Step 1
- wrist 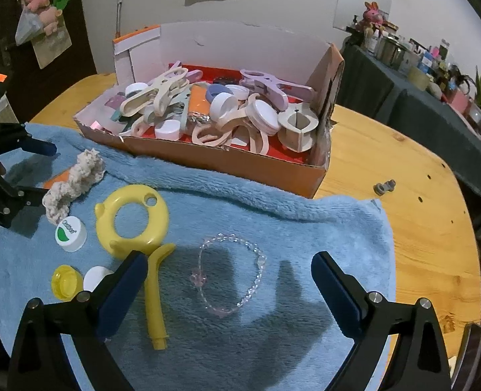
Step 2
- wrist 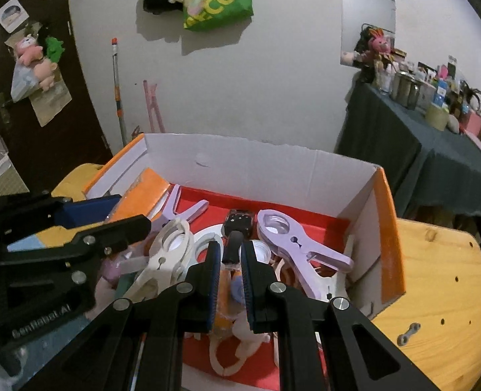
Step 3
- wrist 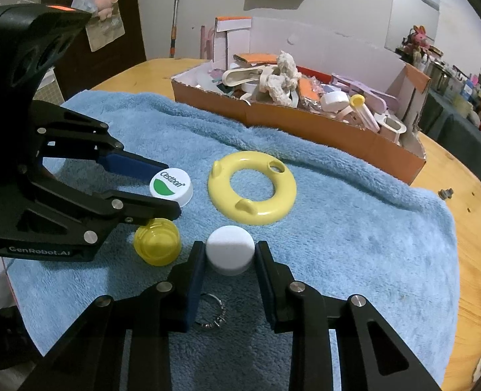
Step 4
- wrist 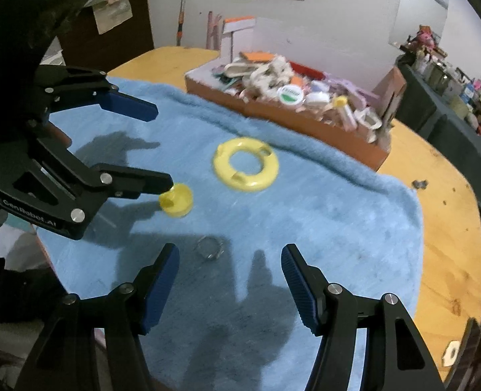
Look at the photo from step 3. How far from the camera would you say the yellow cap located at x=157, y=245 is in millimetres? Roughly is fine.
~115 mm
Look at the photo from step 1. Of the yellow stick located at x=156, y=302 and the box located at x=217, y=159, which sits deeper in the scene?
The box
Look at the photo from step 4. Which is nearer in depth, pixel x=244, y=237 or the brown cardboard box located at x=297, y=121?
Pixel x=244, y=237
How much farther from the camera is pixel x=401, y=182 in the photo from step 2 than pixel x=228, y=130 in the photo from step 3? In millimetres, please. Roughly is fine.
241 mm
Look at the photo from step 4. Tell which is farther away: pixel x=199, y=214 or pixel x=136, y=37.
Pixel x=136, y=37
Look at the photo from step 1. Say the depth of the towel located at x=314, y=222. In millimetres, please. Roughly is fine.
~168 mm
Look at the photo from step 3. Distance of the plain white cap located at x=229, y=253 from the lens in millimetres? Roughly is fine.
~114 mm
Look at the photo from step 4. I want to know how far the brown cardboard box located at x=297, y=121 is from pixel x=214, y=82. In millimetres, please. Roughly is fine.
~121 mm
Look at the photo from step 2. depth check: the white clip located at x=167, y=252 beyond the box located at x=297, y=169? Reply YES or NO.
NO
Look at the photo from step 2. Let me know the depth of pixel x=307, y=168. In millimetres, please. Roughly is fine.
~204 mm
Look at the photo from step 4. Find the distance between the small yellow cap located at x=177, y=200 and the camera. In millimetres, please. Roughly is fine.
~173 mm
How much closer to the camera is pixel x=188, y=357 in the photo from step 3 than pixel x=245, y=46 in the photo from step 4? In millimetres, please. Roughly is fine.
238 mm
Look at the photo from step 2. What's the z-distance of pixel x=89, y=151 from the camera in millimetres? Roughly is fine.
~1328 mm
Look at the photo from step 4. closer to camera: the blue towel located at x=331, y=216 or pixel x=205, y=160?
The blue towel located at x=331, y=216
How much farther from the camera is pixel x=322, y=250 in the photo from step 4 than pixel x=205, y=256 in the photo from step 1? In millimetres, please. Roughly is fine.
22 mm
